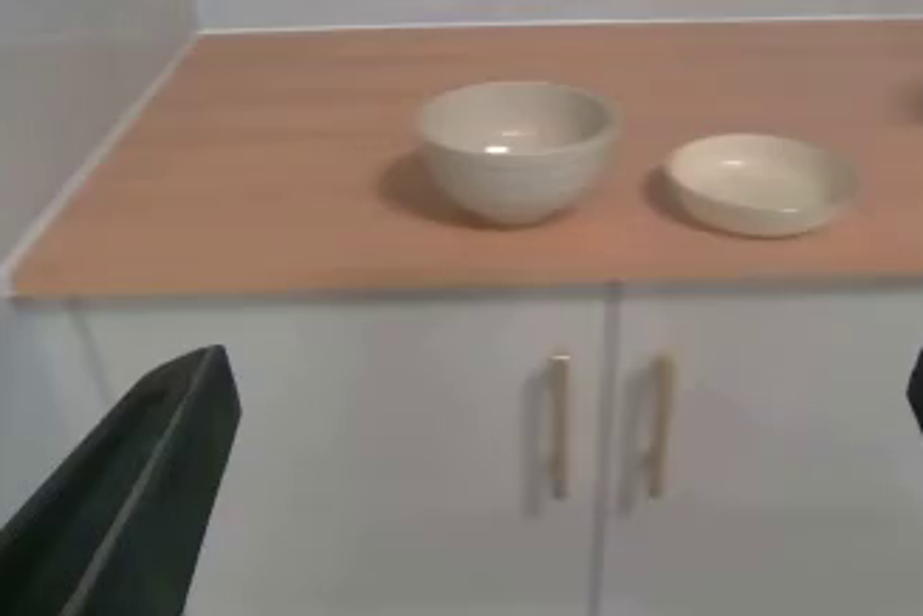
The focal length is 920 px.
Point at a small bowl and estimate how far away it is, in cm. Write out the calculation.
Pixel: (492, 173)
Opposite edges: (424, 154), (608, 154)
Span in pixels = 608 - 424 = 184 px
Real span ≈ 12.1 cm
Depth = focal length · real span / span in pixels = 920 · 12.1 / 184 = 60.5 cm
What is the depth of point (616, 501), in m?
0.789
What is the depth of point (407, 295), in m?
0.639
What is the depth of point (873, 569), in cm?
85.3
